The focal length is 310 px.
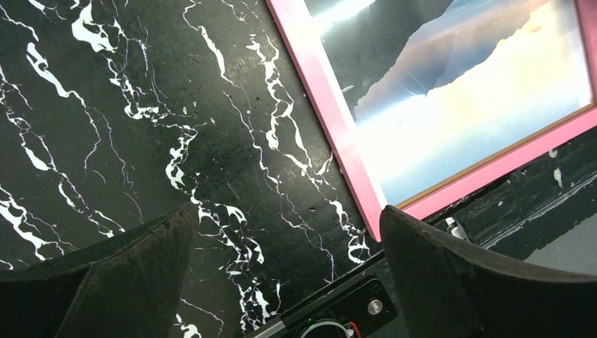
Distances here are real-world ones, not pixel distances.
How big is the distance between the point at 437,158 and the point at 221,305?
30.5 cm

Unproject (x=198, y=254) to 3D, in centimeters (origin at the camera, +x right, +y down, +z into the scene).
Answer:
(-10.2, 9.0, 33.1)

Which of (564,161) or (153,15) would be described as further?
(564,161)

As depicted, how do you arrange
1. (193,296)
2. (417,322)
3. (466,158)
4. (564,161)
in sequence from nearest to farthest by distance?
(417,322), (193,296), (466,158), (564,161)

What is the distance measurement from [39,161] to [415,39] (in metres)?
0.40

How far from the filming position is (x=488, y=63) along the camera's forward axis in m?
0.35

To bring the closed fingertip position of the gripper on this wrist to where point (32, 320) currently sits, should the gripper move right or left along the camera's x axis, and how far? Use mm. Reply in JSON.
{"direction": "left", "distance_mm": 46}

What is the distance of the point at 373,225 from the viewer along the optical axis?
356 millimetres

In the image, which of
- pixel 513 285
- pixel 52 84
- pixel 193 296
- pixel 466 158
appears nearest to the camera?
pixel 513 285

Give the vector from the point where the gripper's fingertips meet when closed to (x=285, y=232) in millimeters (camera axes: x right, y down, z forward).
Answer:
(-6, 50, 195)

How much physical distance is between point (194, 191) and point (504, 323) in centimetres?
29.4

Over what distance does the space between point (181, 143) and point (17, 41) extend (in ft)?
0.53

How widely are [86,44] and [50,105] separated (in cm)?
6.5

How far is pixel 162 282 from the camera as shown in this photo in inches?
4.32

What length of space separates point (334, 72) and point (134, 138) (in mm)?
213

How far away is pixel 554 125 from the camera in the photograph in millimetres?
383

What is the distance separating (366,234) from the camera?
0.36 m

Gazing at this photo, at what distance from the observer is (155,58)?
0.944ft

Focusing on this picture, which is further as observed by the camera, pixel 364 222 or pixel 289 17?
pixel 364 222

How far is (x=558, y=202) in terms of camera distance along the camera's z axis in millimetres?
406

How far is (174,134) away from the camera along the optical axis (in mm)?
303

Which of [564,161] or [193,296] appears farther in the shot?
[564,161]

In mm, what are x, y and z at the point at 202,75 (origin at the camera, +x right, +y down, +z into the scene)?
(-89, -95, 298)

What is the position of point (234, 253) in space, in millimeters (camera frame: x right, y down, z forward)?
(-65, 91, 338)

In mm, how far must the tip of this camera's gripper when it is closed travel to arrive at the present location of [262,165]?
180

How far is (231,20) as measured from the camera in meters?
0.29

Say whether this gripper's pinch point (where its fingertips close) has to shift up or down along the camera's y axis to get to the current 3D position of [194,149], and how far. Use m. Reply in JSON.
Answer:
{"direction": "up", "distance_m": 0.040}
